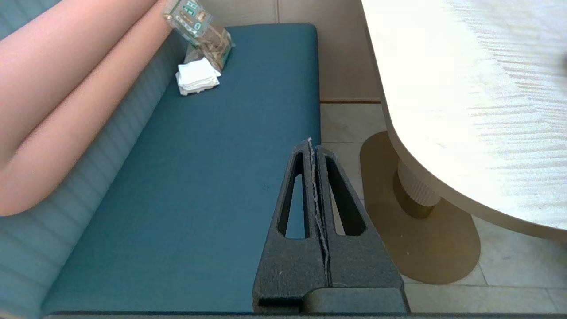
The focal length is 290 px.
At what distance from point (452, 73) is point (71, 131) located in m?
0.730

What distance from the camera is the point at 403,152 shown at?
0.352 metres

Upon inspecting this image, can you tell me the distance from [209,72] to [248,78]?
140 mm

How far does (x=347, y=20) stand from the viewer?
1383mm

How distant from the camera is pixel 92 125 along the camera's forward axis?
0.652 metres

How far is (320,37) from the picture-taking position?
1.462m

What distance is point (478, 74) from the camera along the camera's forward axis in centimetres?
44.3

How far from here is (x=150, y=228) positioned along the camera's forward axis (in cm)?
67.6

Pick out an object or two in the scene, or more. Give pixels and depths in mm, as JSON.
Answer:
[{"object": "blue bench seat", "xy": [199, 177], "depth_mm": 764}]

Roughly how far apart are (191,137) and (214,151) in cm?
10.6

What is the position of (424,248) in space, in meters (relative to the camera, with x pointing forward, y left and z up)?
(1.085, -0.529, -0.324)

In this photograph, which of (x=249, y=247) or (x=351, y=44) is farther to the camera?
(x=351, y=44)

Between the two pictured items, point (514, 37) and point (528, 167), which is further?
point (514, 37)

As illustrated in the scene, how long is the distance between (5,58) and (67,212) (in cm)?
34.6

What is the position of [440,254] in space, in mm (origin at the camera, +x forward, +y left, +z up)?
(1065, -578, -342)

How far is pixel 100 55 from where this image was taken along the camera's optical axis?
685mm

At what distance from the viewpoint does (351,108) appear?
174.4 cm
